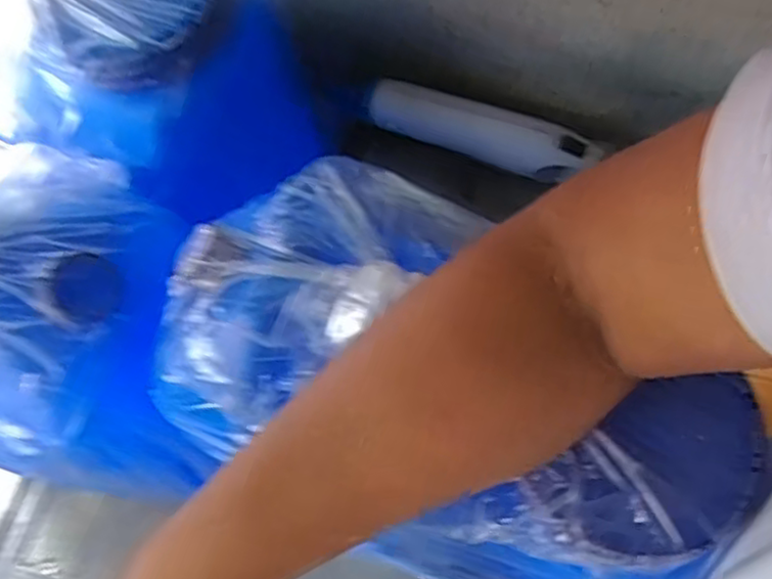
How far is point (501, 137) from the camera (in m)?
0.530
